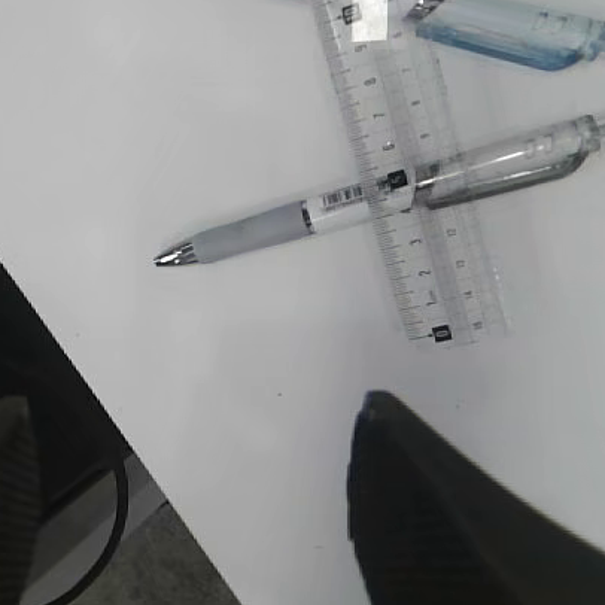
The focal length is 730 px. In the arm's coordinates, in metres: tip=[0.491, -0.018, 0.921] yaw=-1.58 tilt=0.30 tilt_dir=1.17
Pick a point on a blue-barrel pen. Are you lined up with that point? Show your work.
Blue-barrel pen: pixel (507, 29)
Spot straight below the gripper: (287, 228)
Gap right in the image ~ 0.058 m
Gap up in the image ~ 0.061 m
Image right, in the arm's axes = (cos(yaw), sin(yaw)) = (cos(-1.58), sin(-1.58)) = (-0.009, -1.000)
Image up, in the arm's axes = (-sin(yaw), cos(yaw)) = (1.000, -0.009)
Move = gap right * image right + gap up * image up = 0.058 * (-0.009, -1.000) + 0.061 * (1.000, -0.009) = (0.060, -0.059) m
Goal = tip + move = (0.491, -0.018) + (0.060, -0.059) = (0.551, -0.077) m
Length of the move = sqrt(0.060**2 + (-0.059)**2) = 0.084 m
Lined up (within 0.02 m)? 0.084 >= 0.02, so no
